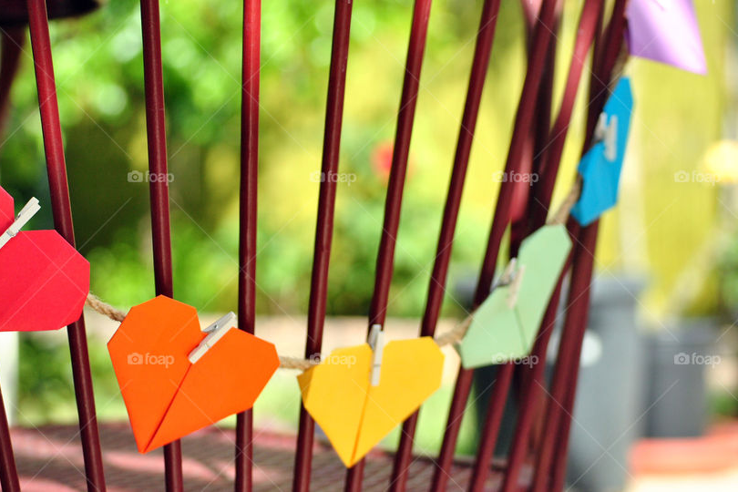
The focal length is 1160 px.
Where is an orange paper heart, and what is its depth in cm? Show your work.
Position in the image: (179, 380)
Edges: (112, 365), (269, 378)
Apparent size = sqrt((269 - 112)^2 + (378 - 365)^2) = 158 px
Real size ≈ 9.0 cm
Depth = focal length * real size / apparent size = 1160 * 9.0 / 158 = 66.1 cm
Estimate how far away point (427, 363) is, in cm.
72.3
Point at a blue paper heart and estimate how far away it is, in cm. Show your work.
Position in the image: (599, 161)
Edges: (587, 223), (627, 79)
Apparent size = sqrt((627 - 587)^2 + (223 - 79)^2) = 149 px
Real size ≈ 10.1 cm
Depth = focal length * real size / apparent size = 1160 * 10.1 / 149 = 78.6 cm
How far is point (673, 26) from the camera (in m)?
0.803
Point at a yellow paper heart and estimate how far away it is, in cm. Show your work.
Position in the image: (366, 401)
Edges: (315, 421), (441, 352)
Apparent size = sqrt((441 - 315)^2 + (421 - 352)^2) = 144 px
Real size ≈ 8.8 cm
Depth = focal length * real size / apparent size = 1160 * 8.8 / 144 = 70.9 cm
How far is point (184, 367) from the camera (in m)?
0.667
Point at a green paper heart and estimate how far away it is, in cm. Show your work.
Position in the image: (519, 312)
Edges: (476, 367), (563, 227)
Apparent size = sqrt((563 - 476)^2 + (367 - 227)^2) = 165 px
Real size ≈ 10.7 cm
Depth = focal length * real size / apparent size = 1160 * 10.7 / 165 = 75.2 cm
